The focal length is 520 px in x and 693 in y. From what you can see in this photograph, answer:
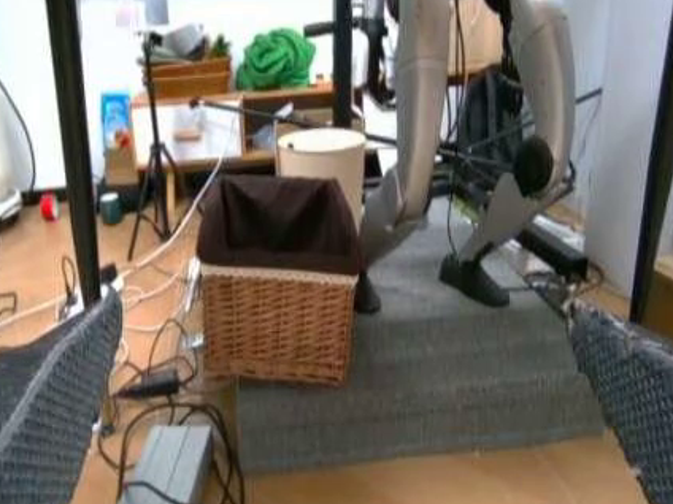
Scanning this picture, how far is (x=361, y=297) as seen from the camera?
1.300 metres

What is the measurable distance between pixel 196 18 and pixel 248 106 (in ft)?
1.584

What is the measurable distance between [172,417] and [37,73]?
6.094 feet

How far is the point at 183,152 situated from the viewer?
2284mm

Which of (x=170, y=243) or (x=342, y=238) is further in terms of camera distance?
(x=170, y=243)

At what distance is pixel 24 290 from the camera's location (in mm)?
1723

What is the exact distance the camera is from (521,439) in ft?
3.566

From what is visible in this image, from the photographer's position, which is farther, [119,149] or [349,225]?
[119,149]

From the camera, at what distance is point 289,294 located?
3.223 ft

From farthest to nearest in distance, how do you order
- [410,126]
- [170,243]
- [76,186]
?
[170,243]
[410,126]
[76,186]

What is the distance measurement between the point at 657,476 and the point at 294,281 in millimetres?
883

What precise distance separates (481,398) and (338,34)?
1.197 m

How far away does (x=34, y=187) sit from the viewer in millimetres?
2467

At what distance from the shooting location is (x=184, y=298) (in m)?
1.641

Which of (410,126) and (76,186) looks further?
(410,126)

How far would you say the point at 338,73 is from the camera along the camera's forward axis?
1924 millimetres

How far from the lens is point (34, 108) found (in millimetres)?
2390

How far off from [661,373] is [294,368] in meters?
0.960

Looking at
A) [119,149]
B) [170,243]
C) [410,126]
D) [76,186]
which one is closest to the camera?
[76,186]

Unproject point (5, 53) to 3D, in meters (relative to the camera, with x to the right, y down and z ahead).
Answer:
(-1.569, -0.712, 2.315)

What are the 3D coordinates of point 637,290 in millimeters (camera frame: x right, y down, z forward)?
(688, 69, 1230)

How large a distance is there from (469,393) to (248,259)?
0.489m

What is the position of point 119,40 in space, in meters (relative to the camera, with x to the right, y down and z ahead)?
(-1.049, -0.770, 2.422)
